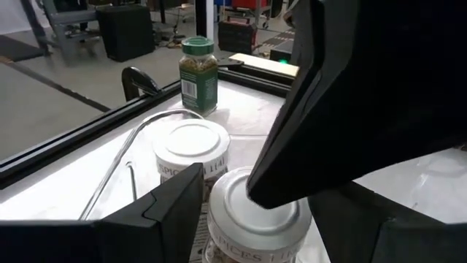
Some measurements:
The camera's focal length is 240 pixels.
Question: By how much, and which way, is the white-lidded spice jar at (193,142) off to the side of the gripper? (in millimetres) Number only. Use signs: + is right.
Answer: -32

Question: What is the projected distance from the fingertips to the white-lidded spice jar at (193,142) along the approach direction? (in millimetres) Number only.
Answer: 18

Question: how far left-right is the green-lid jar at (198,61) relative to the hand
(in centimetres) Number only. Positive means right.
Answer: -6

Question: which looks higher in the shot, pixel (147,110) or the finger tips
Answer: pixel (147,110)

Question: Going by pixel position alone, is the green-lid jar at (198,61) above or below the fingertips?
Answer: above

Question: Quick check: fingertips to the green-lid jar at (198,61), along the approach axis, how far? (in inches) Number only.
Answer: 9

